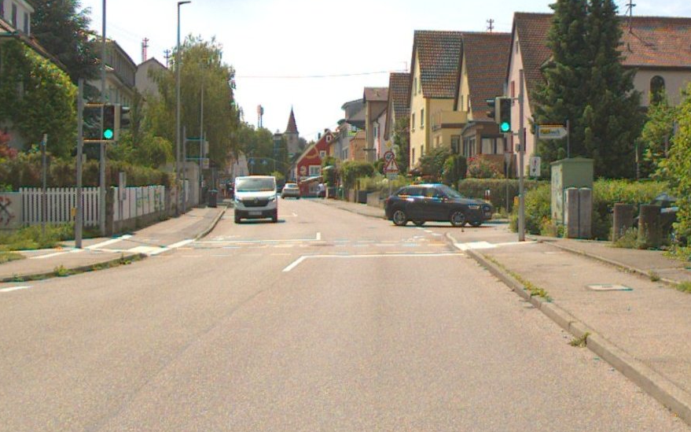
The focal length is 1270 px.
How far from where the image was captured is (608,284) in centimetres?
1745

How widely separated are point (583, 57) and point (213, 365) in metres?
49.1

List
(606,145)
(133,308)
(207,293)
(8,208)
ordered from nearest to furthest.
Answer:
(133,308) < (207,293) < (8,208) < (606,145)

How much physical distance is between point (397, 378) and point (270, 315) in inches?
212

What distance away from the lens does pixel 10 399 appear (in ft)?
30.3

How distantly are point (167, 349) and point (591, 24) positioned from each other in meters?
48.7

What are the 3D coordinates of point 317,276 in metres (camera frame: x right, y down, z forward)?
(-0.48, 0.99, 22.15)

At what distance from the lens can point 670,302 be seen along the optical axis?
14373 millimetres

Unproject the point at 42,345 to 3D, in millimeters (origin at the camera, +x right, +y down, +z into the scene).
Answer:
(-2859, 1159, 12345)

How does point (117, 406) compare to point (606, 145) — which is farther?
point (606, 145)

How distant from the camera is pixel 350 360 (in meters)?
11.0

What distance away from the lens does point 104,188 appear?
39.1m

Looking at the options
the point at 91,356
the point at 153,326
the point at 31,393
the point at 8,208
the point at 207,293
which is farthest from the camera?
the point at 8,208

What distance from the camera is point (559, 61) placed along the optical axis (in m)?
58.3

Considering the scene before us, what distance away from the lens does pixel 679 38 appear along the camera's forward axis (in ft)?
238

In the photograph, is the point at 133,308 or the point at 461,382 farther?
the point at 133,308

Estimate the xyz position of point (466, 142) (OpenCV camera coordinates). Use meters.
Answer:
(7.60, -4.36, 79.15)

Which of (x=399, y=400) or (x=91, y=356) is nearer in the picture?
(x=399, y=400)

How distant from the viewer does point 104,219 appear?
128 ft

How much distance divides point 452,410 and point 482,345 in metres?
3.48

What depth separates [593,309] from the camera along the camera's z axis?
13949mm

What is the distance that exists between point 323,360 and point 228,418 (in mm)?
2705

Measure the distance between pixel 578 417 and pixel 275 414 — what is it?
1973 millimetres
